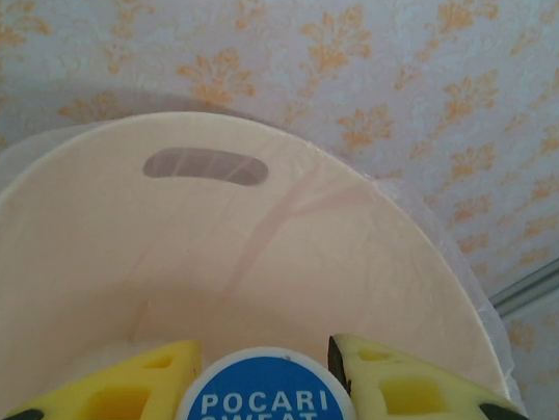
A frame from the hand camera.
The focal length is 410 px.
Question: Can you see whether the blue Pocari Sweat cap @ (264,410) or the surface at (456,181) is farther from the camera?
Answer: the surface at (456,181)

Question: Say whether the surface at (329,250) is located less than 20 cm from the camera that shot this.
Answer: no

Question: What's the distance to the surface at (362,94) from the camera position?
Answer: I'd say 33.8 cm.

